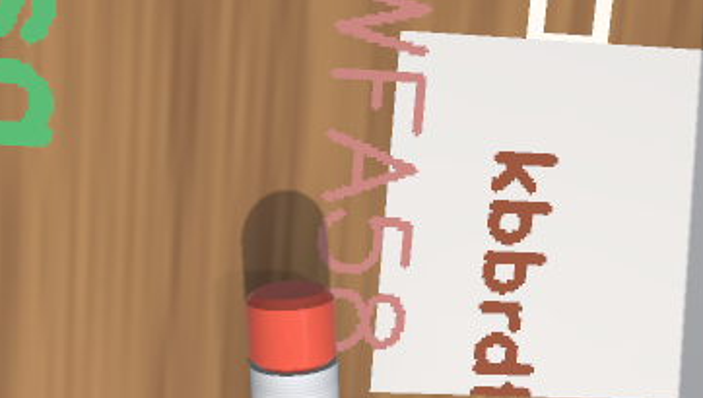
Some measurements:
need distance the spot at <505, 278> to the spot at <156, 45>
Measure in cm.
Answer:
5.0
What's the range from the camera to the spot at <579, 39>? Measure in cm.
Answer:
13.6
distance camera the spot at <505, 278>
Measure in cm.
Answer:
14.0
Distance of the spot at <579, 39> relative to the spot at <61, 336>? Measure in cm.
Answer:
7.1
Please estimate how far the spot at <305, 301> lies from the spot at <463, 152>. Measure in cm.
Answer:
2.7
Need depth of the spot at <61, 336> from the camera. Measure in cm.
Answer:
13.3
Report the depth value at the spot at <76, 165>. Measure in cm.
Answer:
13.0
